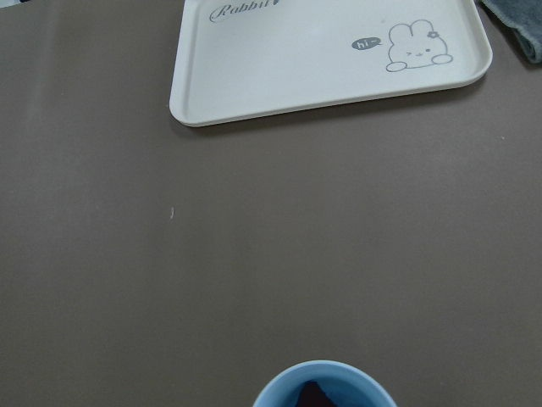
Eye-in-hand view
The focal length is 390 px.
Work out which of the spot at (x=105, y=41) and the spot at (x=444, y=275) is closer to the camera. The spot at (x=444, y=275).
Work out which of the spot at (x=235, y=36) and the spot at (x=457, y=354) is closer to the camera. The spot at (x=457, y=354).
Work out which of the spot at (x=326, y=21) and the spot at (x=511, y=259) is closer to the camera. The spot at (x=511, y=259).
Give me the depth of the spot at (x=309, y=100). 37.4 cm.
If you stretched a string from the spot at (x=105, y=41) straight to the spot at (x=326, y=21), how long would it be? 27.7 cm.
